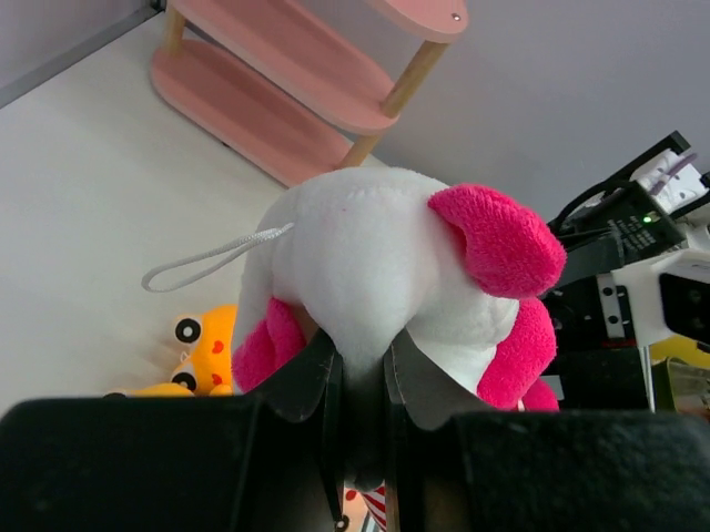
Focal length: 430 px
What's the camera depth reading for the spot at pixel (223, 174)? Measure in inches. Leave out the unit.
28.0

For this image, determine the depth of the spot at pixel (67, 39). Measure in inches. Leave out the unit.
26.3

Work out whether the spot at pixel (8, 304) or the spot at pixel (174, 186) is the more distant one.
spot at pixel (174, 186)

